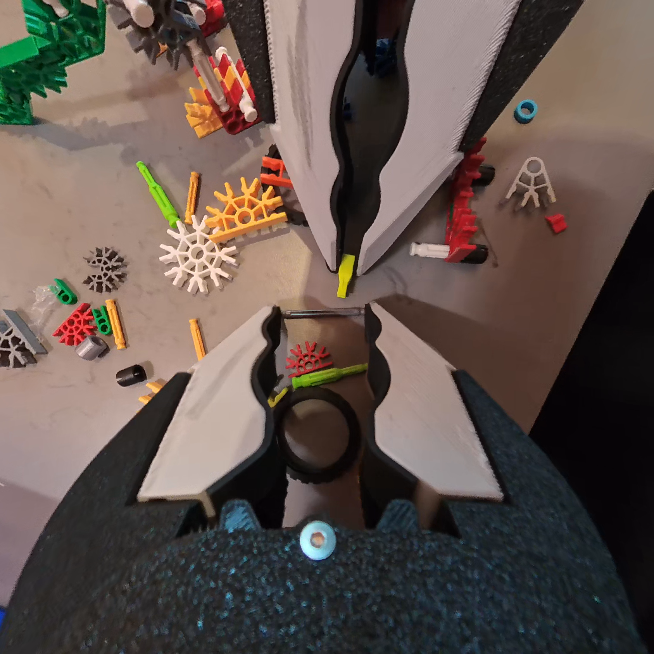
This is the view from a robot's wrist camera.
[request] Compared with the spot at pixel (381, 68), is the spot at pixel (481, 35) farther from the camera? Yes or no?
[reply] No.
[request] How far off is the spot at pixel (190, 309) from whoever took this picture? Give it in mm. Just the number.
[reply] 157
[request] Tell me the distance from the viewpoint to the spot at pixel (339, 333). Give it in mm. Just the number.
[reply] 154
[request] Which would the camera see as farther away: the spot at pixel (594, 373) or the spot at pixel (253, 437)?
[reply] spot at pixel (594, 373)
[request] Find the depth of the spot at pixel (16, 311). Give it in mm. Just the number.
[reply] 159
